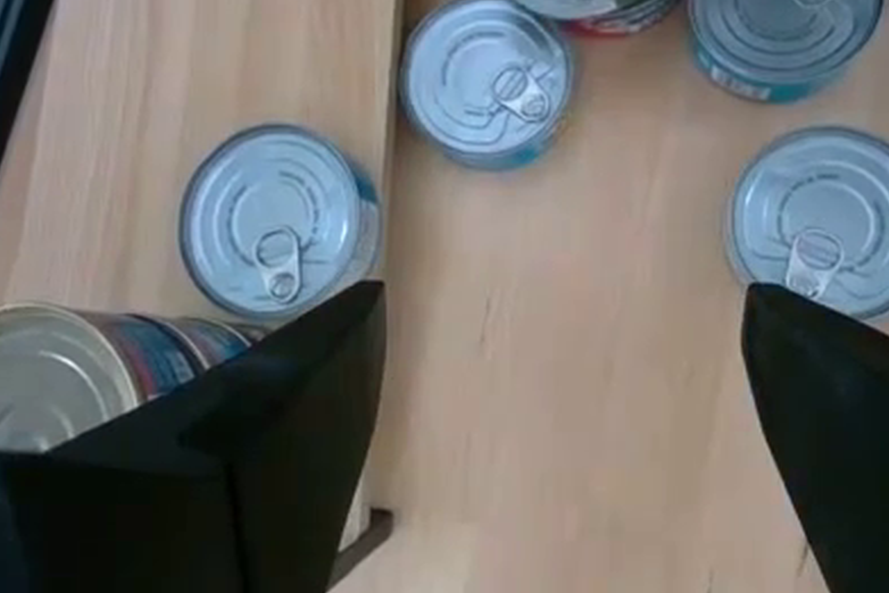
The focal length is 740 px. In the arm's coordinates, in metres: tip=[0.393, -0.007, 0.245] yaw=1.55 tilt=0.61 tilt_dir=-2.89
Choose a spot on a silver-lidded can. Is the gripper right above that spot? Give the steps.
Silver-lidded can: at (276, 221)
Spot straight below the gripper: (609, 352)
Offset right in the picture ≈ -0.138 m
Offset up in the picture ≈ 0.056 m
Picture right, in the arm's axes = (cos(yaw), sin(yaw)) = (cos(1.55), sin(1.55)) = (0.021, 1.000)
Picture up, in the arm's axes = (-sin(yaw), cos(yaw)) = (-1.000, 0.021)
Move = offset right × picture right + offset up × picture up = -0.138 × (0.021, 1.000) + 0.056 × (-1.000, 0.021) = (-0.059, -0.137) m
New position = tip + move = (0.393, -0.007) + (-0.059, -0.137) = (0.334, -0.144) m
Distance to move = √((-0.059)² + (-0.137)²) = 0.149 m
Lined up (within 0.02 m)? 0.149 ≥ 0.02, so no
